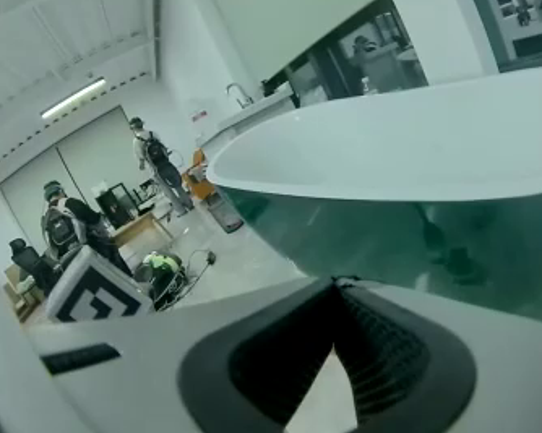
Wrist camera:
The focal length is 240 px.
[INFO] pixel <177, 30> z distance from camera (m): 2.34
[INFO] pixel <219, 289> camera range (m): 1.52
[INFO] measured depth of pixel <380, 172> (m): 0.92
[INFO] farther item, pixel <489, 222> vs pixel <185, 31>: pixel <185, 31>
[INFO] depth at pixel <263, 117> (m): 1.31
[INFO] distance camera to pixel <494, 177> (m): 0.55
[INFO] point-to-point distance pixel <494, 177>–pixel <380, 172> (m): 0.44
